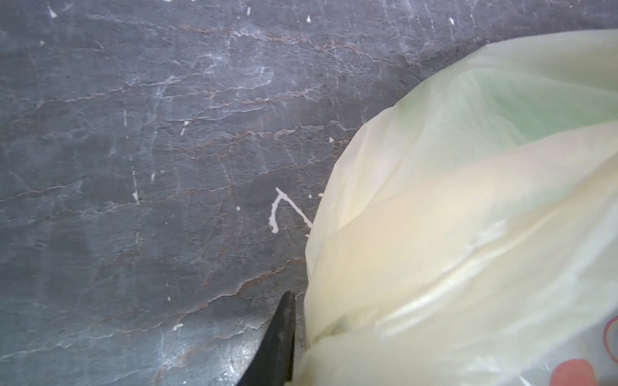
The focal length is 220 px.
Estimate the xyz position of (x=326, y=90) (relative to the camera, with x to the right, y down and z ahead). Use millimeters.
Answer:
(12, -61, 150)

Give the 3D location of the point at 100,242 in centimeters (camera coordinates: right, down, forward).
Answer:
(-11.1, 2.8, 11.6)

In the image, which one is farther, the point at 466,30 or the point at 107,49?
the point at 466,30

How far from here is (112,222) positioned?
118 mm

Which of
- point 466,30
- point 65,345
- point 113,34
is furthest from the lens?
point 466,30

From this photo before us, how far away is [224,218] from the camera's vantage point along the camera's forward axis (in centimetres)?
12.9

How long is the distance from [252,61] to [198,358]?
16.8cm

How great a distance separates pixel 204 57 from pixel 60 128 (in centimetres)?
8.6

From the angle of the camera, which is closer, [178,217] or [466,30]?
[178,217]

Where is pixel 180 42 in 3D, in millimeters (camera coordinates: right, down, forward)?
(-80, -84, 136)

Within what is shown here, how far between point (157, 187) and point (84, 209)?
0.120ft

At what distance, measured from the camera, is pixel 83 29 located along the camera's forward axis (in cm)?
12.6

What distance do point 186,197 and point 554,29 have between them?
338 millimetres

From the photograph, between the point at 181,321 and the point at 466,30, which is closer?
the point at 181,321

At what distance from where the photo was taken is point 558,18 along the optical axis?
0.203m

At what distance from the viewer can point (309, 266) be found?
0.132 metres

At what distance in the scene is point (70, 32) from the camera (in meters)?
0.125

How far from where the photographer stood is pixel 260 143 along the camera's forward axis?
137 millimetres

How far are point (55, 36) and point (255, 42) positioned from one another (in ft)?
0.365

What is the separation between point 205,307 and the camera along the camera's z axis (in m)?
0.121

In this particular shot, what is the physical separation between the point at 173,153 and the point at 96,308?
3.33 inches

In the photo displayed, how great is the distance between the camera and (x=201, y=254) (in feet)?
0.407

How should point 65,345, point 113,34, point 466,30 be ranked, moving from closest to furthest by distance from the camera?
1. point 65,345
2. point 113,34
3. point 466,30
